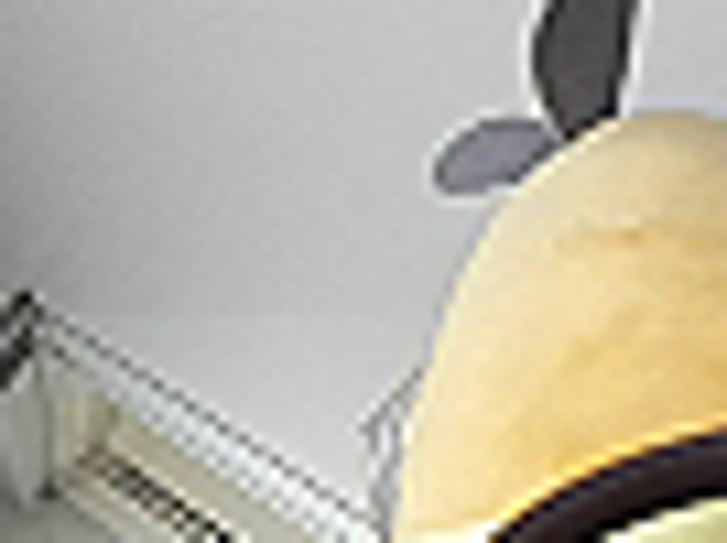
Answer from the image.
Q1. how far away is the point at (x=493, y=5) from the camera in this shot
Reply in plain English.
A1. From where the picture was taken, the point at (x=493, y=5) is about 698 millimeters away.

Q2. Work out which of the point at (x=320, y=114) and the point at (x=276, y=233) is closer to the camera. Reply in plain English.
A2. Between the point at (x=320, y=114) and the point at (x=276, y=233), the one closer to the camera is the point at (x=320, y=114).

Q3. Camera-to-point at (x=113, y=135) range? Reply in plain English.
A3. The distance from the camera to the point at (x=113, y=135) is 1104 millimeters.

Q4. Which is the closer of the two, the point at (x=92, y=92) or the point at (x=689, y=27)? Reply in plain English.
A4. Checking the point at (x=92, y=92) against the point at (x=689, y=27), the one with less depth is the point at (x=689, y=27).

Q5. How far is the point at (x=689, y=27) from the point at (x=113, y=135)? Reply in plain English.
A5. From the point at (x=689, y=27) to the point at (x=113, y=135) it is 689 millimeters.

Q6. The point at (x=385, y=342) is how far from the camera? Reply in plain English.
A6. The photo places the point at (x=385, y=342) at a depth of 1151 millimeters.

Q7. what's the real distance the point at (x=92, y=92) to the point at (x=320, y=114)
Reply in plain English.
A7. Going straight from the point at (x=92, y=92) to the point at (x=320, y=114) covers 324 millimeters.

